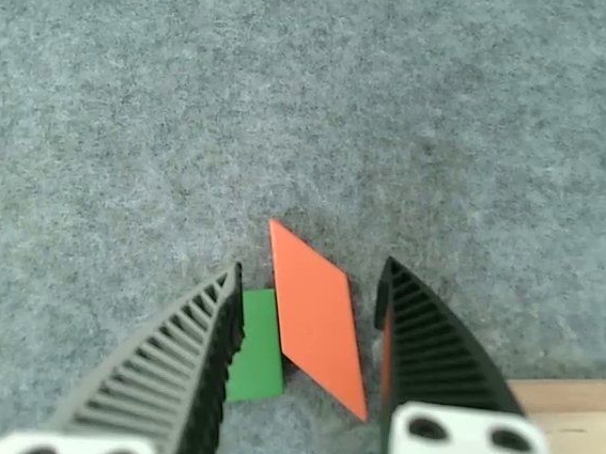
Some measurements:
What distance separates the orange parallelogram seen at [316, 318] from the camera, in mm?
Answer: The camera is 164 millimetres from the orange parallelogram seen at [316, 318].
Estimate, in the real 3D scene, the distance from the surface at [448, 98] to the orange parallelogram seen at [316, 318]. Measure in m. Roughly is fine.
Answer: 0.11 metres
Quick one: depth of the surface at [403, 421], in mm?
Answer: The camera is 77 millimetres from the surface at [403, 421].
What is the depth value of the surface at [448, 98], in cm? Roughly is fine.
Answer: Roughly 20 centimetres.
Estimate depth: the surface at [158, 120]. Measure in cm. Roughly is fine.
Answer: The camera is 19 centimetres from the surface at [158, 120].
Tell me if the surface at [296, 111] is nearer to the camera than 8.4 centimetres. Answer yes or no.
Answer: No.
